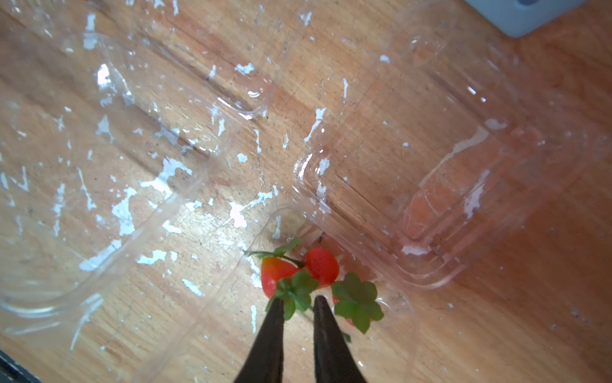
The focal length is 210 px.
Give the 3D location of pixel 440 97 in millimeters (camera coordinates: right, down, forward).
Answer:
(80, -48, 122)

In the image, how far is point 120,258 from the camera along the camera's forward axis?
14.8 centimetres

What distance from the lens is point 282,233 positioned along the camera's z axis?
0.137 m

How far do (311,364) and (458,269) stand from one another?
11.1 centimetres

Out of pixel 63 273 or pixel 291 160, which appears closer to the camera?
pixel 291 160

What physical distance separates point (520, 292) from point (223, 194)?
0.191 m

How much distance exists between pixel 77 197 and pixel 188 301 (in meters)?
0.101

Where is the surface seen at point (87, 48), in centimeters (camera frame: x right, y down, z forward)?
(-13.5, -8.2, 13.5)

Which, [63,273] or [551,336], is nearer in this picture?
[551,336]

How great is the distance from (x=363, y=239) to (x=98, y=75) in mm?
194

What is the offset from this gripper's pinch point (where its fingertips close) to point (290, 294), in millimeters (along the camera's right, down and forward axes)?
(-5, -2, 11)

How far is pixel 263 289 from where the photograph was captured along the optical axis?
0.121m

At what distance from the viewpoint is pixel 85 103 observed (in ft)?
0.456

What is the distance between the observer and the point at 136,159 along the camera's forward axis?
14.0cm

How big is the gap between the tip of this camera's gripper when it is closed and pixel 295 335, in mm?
65

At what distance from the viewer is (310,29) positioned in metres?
0.124

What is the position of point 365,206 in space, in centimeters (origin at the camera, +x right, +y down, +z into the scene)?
(4.0, 1.1, 13.2)

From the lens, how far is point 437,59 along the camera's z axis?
12.0 centimetres

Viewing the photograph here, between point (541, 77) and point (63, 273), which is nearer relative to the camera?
point (541, 77)

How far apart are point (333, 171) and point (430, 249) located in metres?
0.074

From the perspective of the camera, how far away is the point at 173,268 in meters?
0.146

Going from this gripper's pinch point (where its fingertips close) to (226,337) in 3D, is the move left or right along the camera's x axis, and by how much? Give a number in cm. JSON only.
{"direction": "left", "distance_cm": 5.1}

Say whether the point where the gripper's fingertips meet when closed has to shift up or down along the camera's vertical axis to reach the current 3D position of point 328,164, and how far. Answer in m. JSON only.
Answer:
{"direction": "up", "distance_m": 0.064}

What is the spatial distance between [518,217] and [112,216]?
0.256 meters

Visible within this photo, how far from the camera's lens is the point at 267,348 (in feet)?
0.219
